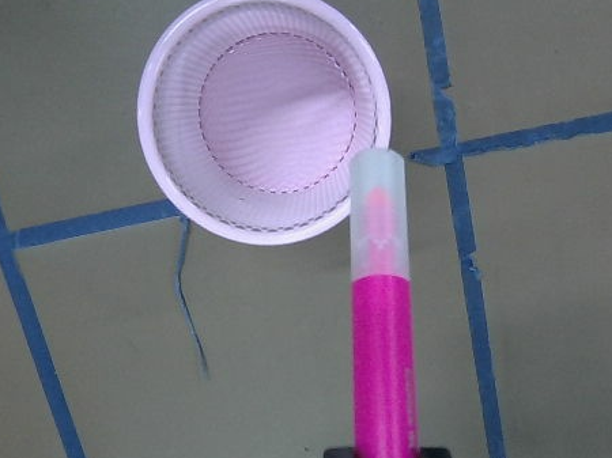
### Camera-to-point (x=63, y=18) range, in centimeters?
31.5

### Depth estimate for point (x=163, y=137), please. (in centimeters)
24.0

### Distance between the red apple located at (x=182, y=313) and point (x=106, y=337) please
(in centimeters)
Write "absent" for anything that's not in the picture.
absent

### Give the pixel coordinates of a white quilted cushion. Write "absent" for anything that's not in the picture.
absent

